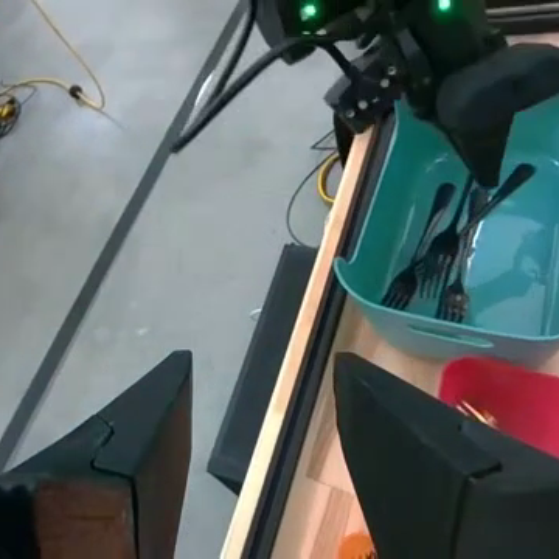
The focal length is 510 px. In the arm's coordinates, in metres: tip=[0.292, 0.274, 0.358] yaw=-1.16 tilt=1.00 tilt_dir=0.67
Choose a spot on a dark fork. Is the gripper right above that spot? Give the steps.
Dark fork: pixel (402, 288)
Going straight down, the gripper lands at: (409, 554)
Offset right in the picture ≈ 0.042 m
Offset up in the picture ≈ 0.229 m
Picture right, in the arm's axes = (cos(yaw), sin(yaw)) = (cos(-1.16), sin(-1.16)) = (0.399, -0.917)
Picture up, in the arm's axes = (-sin(yaw), cos(yaw)) = (0.917, 0.399)
Move = offset right * picture right + offset up * picture up = 0.042 * (0.399, -0.917) + 0.229 * (0.917, 0.399) = (0.227, 0.053) m
New position = tip + move = (0.292, 0.274) + (0.227, 0.053) = (0.519, 0.327) m
Length of the move = sqrt(0.227^2 + 0.053^2) = 0.233 m
Lined up (within 0.02 m)? 0.233 >= 0.02, so no
